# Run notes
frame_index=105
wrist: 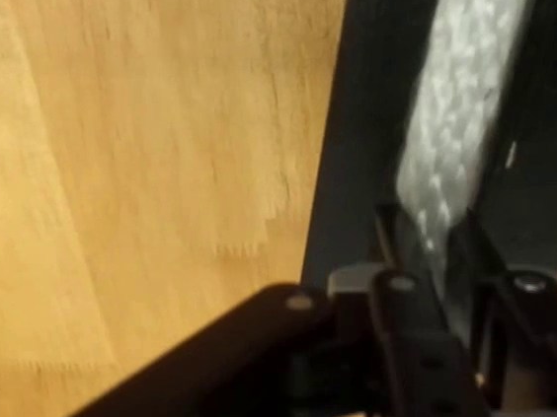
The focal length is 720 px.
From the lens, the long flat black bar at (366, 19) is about sixteen centimetres away.
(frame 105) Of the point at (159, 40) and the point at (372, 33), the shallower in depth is the point at (372, 33).
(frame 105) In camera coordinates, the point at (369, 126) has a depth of eighteen centimetres.
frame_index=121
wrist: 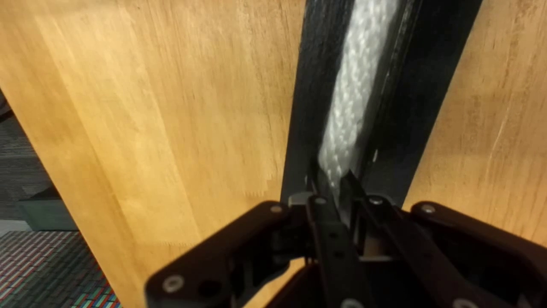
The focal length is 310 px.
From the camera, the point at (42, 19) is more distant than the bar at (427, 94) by nine centimetres.
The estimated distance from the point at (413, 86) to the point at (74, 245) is one hundred thirty-two centimetres.
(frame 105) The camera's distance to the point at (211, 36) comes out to twenty-four centimetres.
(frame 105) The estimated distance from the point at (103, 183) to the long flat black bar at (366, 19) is fourteen centimetres.
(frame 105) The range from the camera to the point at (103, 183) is twenty-seven centimetres.
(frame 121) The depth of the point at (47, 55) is twenty-four centimetres.
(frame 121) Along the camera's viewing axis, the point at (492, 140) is twenty centimetres out.
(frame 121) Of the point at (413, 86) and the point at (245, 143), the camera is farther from the point at (245, 143).
